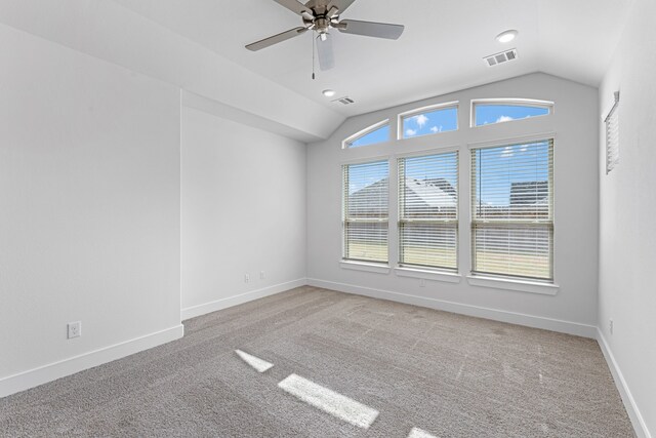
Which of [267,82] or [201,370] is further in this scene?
[267,82]

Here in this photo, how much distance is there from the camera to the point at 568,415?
2.01 m

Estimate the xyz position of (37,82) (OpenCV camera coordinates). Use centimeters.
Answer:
(-233, -109, 242)

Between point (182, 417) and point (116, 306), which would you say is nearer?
point (182, 417)

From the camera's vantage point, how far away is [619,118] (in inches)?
93.1

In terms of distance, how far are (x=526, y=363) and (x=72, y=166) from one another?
14.2 feet

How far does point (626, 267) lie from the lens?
2.15 metres

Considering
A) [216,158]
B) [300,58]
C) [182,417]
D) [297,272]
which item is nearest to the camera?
[182,417]

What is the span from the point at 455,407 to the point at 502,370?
78cm

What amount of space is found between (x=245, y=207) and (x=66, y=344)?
262cm

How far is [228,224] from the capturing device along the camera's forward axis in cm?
442

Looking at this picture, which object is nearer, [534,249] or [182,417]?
[182,417]

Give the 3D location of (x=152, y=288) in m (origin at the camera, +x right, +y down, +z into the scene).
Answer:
(-1.82, 0.72, 3.13)

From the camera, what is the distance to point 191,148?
3.91 metres

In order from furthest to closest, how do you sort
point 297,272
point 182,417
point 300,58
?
point 297,272, point 300,58, point 182,417

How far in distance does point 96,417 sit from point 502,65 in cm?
479

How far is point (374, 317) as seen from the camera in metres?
3.94

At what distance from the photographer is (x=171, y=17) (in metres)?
2.58

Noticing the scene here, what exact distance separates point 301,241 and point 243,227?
1.37 meters

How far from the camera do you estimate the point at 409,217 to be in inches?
185

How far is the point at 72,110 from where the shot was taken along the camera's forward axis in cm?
261

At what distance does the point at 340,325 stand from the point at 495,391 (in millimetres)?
1754

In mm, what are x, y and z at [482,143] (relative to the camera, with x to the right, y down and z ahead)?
(2015, -991, 3953)
